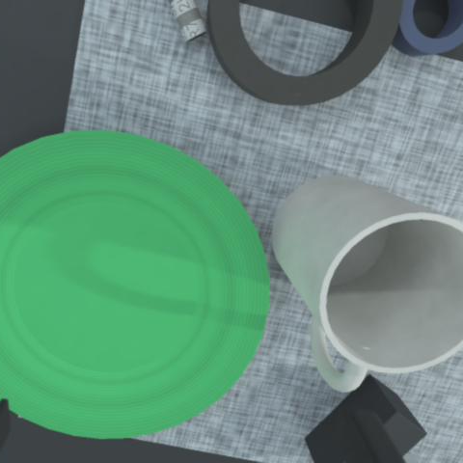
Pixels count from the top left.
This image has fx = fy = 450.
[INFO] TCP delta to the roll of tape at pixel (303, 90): Right 7.4 cm, up 8.1 cm, forward 18.4 cm
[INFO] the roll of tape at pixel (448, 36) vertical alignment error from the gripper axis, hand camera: Up 11.1 cm
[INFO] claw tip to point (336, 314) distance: 18.9 cm
